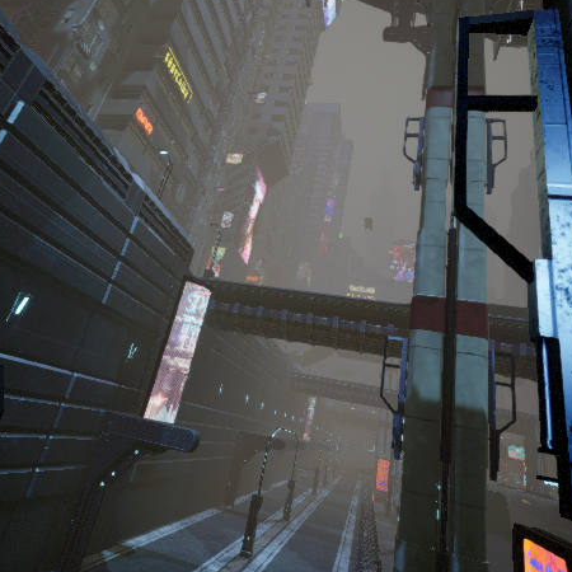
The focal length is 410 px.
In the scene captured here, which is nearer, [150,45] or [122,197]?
[122,197]

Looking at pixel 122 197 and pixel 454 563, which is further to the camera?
pixel 122 197

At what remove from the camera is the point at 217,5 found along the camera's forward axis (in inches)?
1531

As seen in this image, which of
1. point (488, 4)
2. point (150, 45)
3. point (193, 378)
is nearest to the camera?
point (488, 4)

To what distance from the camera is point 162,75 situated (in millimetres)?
32206

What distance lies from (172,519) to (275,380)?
19.6 meters

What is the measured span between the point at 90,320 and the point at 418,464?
37.2ft

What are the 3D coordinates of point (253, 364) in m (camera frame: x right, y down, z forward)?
(-2.64, 6.17, 33.75)

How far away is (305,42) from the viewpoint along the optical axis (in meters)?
68.6

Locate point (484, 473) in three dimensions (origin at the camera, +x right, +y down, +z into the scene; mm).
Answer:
(5206, 4842, 11218)

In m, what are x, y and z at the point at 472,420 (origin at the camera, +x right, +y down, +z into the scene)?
(5.08, 3.60, 11.55)

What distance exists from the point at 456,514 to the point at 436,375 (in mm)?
3378

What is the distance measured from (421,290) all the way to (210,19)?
3814 centimetres

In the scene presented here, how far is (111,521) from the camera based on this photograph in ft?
57.5

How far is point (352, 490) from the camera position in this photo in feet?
198

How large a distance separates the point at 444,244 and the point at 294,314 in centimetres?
965

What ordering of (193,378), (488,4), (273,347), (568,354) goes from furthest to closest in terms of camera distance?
(273,347)
(193,378)
(488,4)
(568,354)

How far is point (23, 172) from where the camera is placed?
1048cm

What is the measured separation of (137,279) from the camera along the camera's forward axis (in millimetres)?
16277

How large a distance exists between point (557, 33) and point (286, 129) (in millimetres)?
65831

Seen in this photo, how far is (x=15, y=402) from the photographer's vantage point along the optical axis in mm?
11600

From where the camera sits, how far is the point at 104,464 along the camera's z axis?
15.1 m

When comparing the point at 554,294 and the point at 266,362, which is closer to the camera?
the point at 554,294
